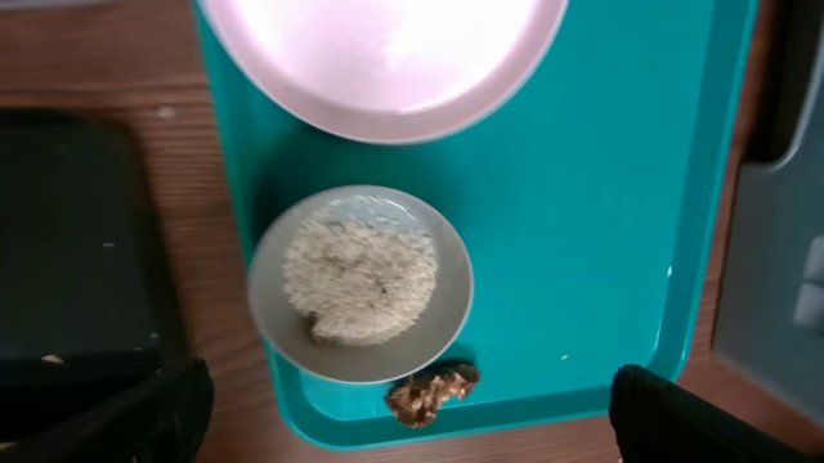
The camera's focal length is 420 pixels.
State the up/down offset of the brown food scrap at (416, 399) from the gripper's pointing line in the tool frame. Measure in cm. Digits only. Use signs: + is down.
15.9
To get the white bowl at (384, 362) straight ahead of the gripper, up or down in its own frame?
down
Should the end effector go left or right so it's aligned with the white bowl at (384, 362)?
left
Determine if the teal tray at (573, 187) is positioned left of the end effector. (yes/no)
No.
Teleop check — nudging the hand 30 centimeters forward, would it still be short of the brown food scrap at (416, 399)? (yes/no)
No.
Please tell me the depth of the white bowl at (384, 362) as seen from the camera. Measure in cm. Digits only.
26.1
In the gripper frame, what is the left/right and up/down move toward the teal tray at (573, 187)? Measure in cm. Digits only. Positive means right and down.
[10.6, 2.2]
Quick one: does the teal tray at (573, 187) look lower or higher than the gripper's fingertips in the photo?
Higher.
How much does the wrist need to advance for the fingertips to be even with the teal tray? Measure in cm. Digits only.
19.0
